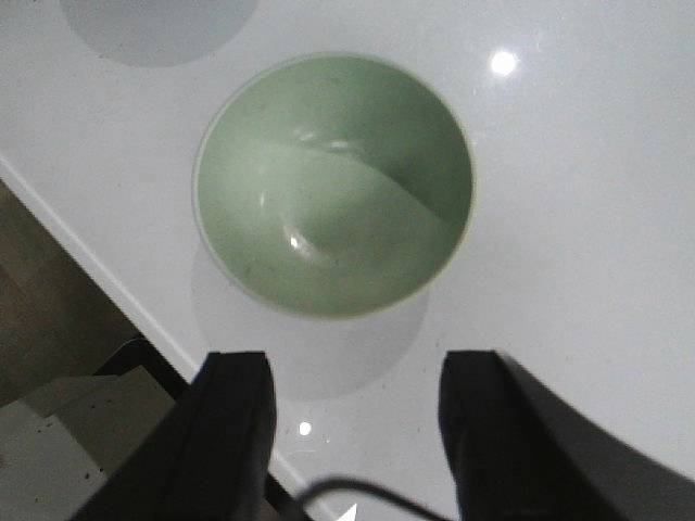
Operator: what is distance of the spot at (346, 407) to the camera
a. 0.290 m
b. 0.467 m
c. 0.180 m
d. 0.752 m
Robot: a. 0.290 m
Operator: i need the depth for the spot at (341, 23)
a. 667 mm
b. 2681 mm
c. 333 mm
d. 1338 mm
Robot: c. 333 mm
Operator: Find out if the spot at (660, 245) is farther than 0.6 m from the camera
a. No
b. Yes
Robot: a. No
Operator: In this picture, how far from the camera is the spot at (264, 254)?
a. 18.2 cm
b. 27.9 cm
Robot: b. 27.9 cm
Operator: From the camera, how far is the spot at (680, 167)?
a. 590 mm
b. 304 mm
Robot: b. 304 mm
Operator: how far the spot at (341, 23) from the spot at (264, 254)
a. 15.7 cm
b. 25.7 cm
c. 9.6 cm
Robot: a. 15.7 cm
